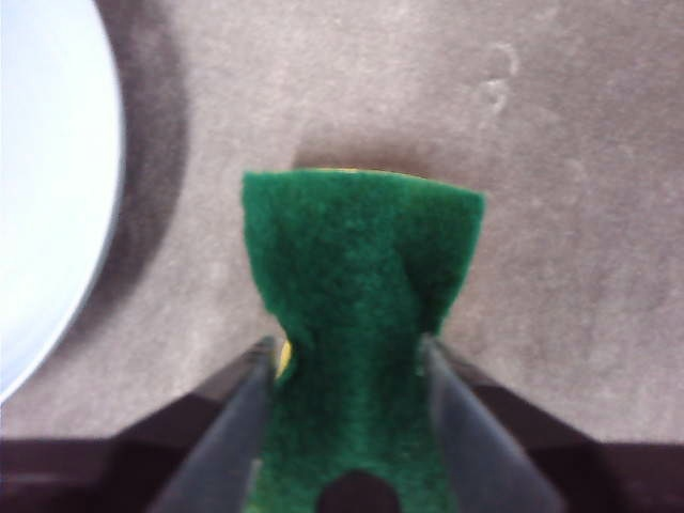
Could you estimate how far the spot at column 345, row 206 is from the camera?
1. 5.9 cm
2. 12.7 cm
2
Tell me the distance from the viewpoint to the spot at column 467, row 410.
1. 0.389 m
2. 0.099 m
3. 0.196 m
2
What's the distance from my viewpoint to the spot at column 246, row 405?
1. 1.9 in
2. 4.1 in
2
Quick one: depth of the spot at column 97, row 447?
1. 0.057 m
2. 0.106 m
1
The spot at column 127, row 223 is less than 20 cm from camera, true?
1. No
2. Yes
2
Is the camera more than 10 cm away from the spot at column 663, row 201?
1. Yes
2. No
1
